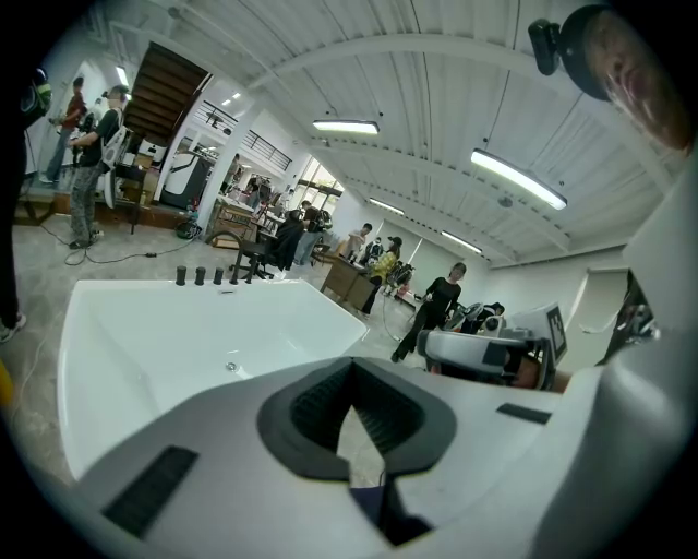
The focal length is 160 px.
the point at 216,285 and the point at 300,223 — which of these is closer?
the point at 216,285

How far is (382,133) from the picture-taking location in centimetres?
197.5

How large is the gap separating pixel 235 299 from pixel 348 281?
2.03 meters

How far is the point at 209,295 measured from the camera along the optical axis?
0.57m

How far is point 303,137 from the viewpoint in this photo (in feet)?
8.31

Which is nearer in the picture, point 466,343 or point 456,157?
point 466,343

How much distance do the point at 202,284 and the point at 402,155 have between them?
308.4 centimetres

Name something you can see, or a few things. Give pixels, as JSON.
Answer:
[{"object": "drain stopper", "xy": [231, 367]}]

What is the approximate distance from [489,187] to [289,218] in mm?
2905

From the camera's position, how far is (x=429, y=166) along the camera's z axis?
2.10m

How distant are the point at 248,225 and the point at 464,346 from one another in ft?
10.59

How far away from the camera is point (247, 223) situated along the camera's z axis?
2521 mm

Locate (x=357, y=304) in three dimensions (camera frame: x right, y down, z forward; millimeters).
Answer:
(169, 332, 2641)

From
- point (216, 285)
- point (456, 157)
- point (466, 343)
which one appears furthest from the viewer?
point (456, 157)

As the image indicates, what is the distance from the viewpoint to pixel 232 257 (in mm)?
2229

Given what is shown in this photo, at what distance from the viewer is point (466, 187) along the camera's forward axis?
6.336 ft

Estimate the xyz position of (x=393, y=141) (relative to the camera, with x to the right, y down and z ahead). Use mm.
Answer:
(723, -2217, 2048)

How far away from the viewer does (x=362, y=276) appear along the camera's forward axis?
2.57 metres
